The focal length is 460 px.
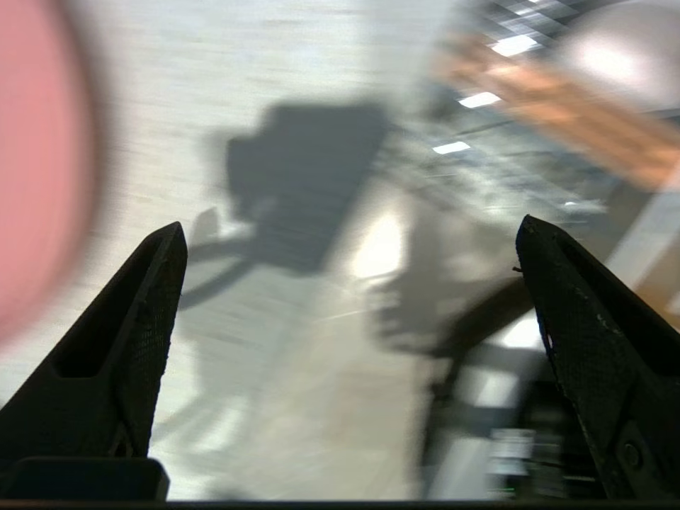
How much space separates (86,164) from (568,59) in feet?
0.58

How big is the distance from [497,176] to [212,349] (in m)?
0.13

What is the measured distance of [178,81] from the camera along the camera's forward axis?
171 mm

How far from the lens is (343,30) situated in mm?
160

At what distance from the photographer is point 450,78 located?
0.16 meters

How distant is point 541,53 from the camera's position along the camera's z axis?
15.4cm

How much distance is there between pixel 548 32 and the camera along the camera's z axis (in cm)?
15.3

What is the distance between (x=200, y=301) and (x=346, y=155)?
0.276 ft

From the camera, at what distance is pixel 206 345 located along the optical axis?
0.634ft

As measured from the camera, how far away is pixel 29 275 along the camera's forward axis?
19.2 cm

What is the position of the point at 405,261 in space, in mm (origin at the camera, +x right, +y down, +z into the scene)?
(24, 2, 179)

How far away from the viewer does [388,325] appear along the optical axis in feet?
0.61

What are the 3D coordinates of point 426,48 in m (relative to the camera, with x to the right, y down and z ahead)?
(0.028, -0.070, 0.158)

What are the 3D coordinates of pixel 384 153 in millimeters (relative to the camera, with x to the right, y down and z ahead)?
(15, -37, 168)

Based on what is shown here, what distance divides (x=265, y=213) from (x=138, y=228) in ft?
0.18

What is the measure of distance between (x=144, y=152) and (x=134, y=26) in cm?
4.6

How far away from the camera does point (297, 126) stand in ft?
0.56
